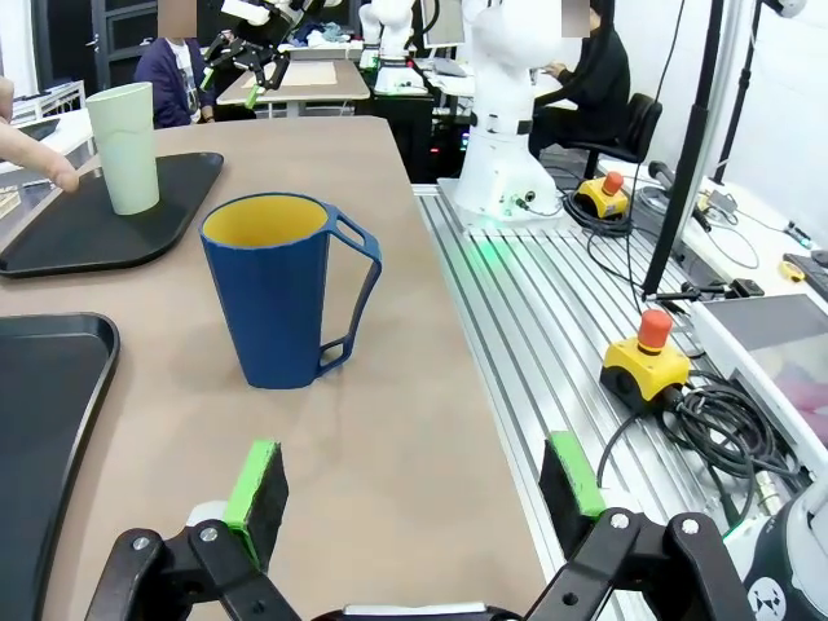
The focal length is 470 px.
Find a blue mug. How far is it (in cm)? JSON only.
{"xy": [251, 252], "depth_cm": 23.6}
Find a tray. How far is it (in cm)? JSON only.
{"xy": [58, 359], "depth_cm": 30.2}
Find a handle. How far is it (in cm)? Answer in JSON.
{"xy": [369, 246], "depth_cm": 28.0}
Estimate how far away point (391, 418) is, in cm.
30.1
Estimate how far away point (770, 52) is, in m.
1.552
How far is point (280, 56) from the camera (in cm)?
69.1
